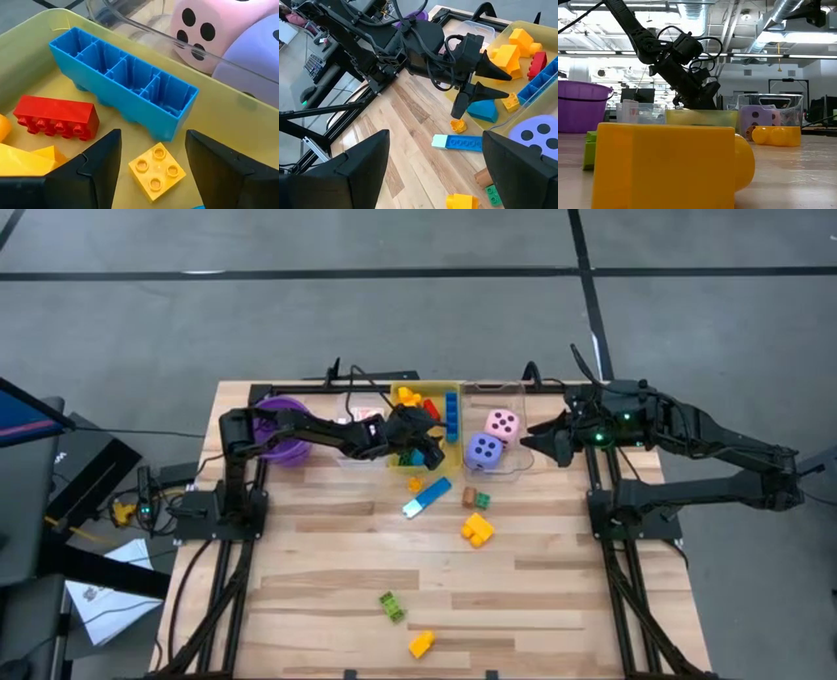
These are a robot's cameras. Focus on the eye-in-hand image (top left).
Which is closer: the yellow bin @ (9, 64), the spot at pixel (278, 32)?
Answer: the spot at pixel (278, 32)
How far does the spot at pixel (193, 143) lie from the point of view of this shot?
Answer: 3.7 in
What is the distance between the camera and the red brick @ (56, 116)?
Answer: 5.8 in
What's the depth of the small yellow square brick @ (158, 168) in this frame?
Answer: 5.5 in
From this vantage point, how far off is the spot at pixel (201, 177)?
Answer: 3.3 in
Of the two, the spot at pixel (218, 40) and the spot at pixel (248, 74), which one is farther back?
Answer: the spot at pixel (218, 40)
What depth would a depth sensor at the camera report for the spot at pixel (128, 110)?
Answer: 6.1 in
